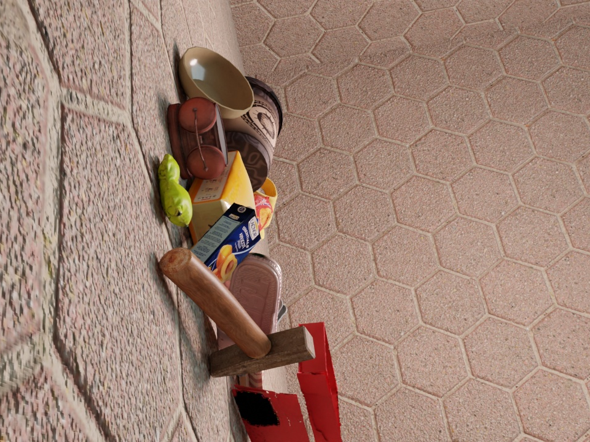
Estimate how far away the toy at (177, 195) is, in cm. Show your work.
Edge pixels: (165, 154), (186, 227)
True span ≈ 9.4 cm
Apparent span = √((186 − 165)² + (227 − 154)²) = 76 px
Focal length ≈ 560 px
Distance = focal length × true span / apparent span = 560 × 9.4 / 76 = 69.3 cm
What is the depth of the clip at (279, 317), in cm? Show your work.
Edge pixels: (283, 301), (239, 383)
True span ≈ 18.0 cm
Apparent span = √((283 − 239)² + (383 − 301)²) = 93 px
Distance = focal length × true span / apparent span = 560 × 18.0 / 93 = 108.4 cm
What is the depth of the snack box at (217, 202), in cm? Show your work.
Edge pixels: (188, 229), (253, 191)
True span ≈ 12.4 cm
Apparent span = √((253 − 188)² + (229 − 191)²) = 75 px
Distance = focal length × true span / apparent span = 560 × 12.4 / 75 = 92.6 cm
